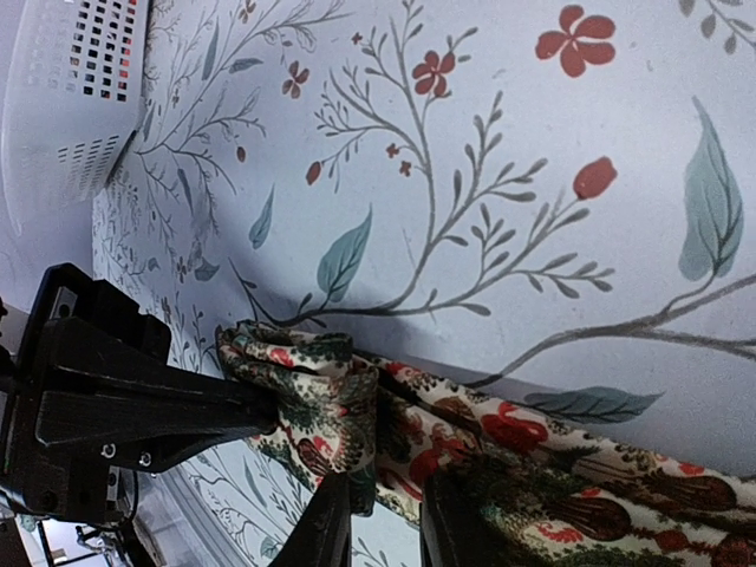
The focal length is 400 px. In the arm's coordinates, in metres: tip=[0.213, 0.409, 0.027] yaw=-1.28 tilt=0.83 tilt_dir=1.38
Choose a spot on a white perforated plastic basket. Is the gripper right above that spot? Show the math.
White perforated plastic basket: at (72, 106)
Where the gripper would land: (421, 464)
Offset right in the image ≈ -0.230 m
Offset up in the image ≈ 0.164 m
Image right, in the arm's axes = (cos(yaw), sin(yaw)) = (cos(-1.28), sin(-1.28)) = (0.287, -0.958)
Image up, in the arm's axes = (-sin(yaw), cos(yaw)) = (0.958, 0.287)
Move = offset right × image right + offset up × image up = -0.230 × (0.287, -0.958) + 0.164 × (0.958, 0.287) = (0.091, 0.267) m
Goal = tip + move = (0.213, 0.409) + (0.091, 0.267) = (0.304, 0.676) m
Length of the move = √(0.091² + 0.267²) = 0.282 m
Lined up (within 0.02 m)? 0.282 ≥ 0.02, so no
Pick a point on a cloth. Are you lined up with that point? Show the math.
Cloth: at (573, 496)
Where the gripper would land: (421, 464)
Offset right in the image ≈ 0.045 m
Offset up in the image ≈ 0.011 m (as if seen from straight overhead; perspective puts the point's pixel below the landing spot)
Image right, in the arm's axes = (cos(yaw), sin(yaw)) = (cos(-1.28), sin(-1.28)) = (0.287, -0.958)
Image up, in the arm's axes = (-sin(yaw), cos(yaw)) = (0.958, 0.287)
Move = offset right × image right + offset up × image up = 0.045 × (0.287, -0.958) + 0.011 × (0.958, 0.287) = (0.023, -0.040) m
Goal = tip + move = (0.213, 0.409) + (0.023, -0.040) = (0.236, 0.369) m
Length of the move = √(0.023² + (-0.040)²) = 0.046 m
Lined up (within 0.02 m)? 0.046 ≥ 0.02, so no
